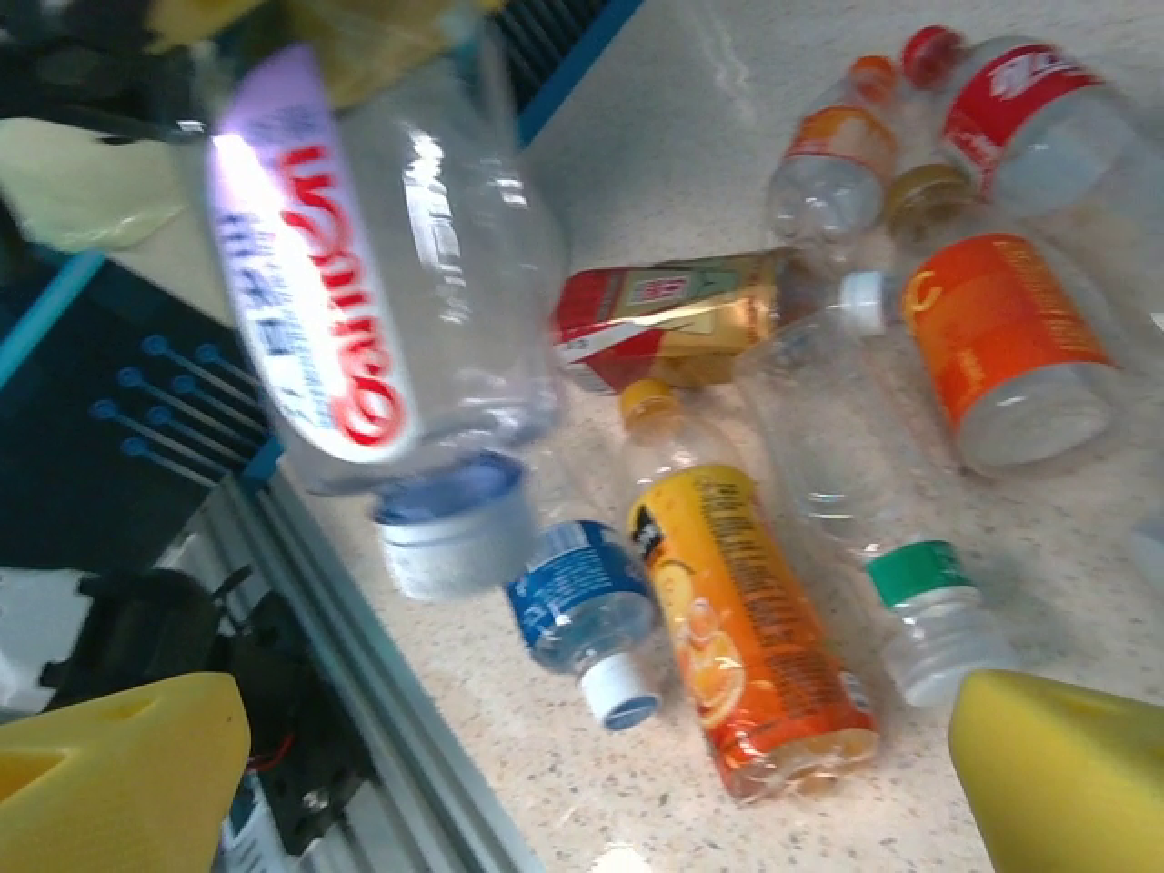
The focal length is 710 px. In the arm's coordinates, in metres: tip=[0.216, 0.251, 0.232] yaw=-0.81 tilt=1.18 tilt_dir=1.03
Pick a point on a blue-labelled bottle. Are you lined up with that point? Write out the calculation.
Blue-labelled bottle: at (584, 604)
Going straight down, the gripper lands at: (942, 868)
Offset right in the image ≈ -0.109 m
Offset up in the image ≈ 0.103 m
Image right, in the arm's axes = (cos(yaw), sin(yaw)) = (cos(-0.81), sin(-0.81)) = (0.689, -0.724)
Image up, in the arm's axes = (-sin(yaw), cos(yaw)) = (0.724, 0.689)
Move = offset right × image right + offset up × image up = -0.109 × (0.689, -0.724) + 0.103 × (0.724, 0.689) = (-0.001, 0.150) m
Goal = tip + move = (0.216, 0.251) + (-0.001, 0.150) = (0.215, 0.401) m
Distance to move = √((-0.001)² + 0.150²) = 0.150 m
Lined up (within 0.02 m)? 0.150 ≥ 0.02, so no
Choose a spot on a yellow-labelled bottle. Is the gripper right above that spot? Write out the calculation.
Yellow-labelled bottle: at (786, 717)
Going straight down, the gripper lands at: (942, 868)
Offset right in the image ≈ -0.026 m
Offset up in the image ≈ 0.041 m
Image right, in the arm's axes = (cos(yaw), sin(yaw)) = (cos(-0.81), sin(-0.81)) = (0.689, -0.724)
Image up, in the arm's axes = (-sin(yaw), cos(yaw)) = (0.724, 0.689)
Move = offset right × image right + offset up × image up = -0.026 × (0.689, -0.724) + 0.041 × (0.724, 0.689) = (0.012, 0.047) m
Goal = tip + move = (0.216, 0.251) + (0.012, 0.047) = (0.228, 0.298) m
Distance to move = √(0.012² + 0.047²) = 0.049 m
Lined up (within 0.02 m)? 0.049 ≥ 0.02, so no
